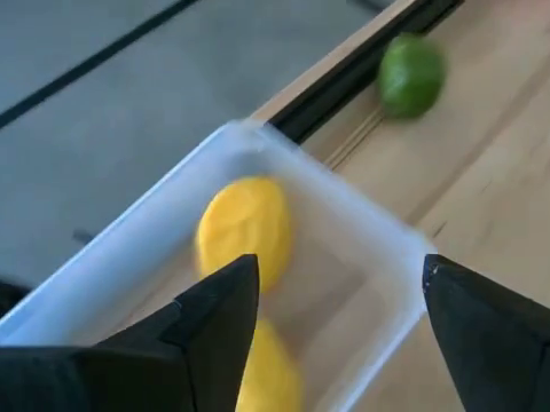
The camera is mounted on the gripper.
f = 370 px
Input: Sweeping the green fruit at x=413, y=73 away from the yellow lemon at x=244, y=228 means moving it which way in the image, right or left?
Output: right
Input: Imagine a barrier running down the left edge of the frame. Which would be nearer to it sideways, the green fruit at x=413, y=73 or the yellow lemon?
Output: the yellow lemon
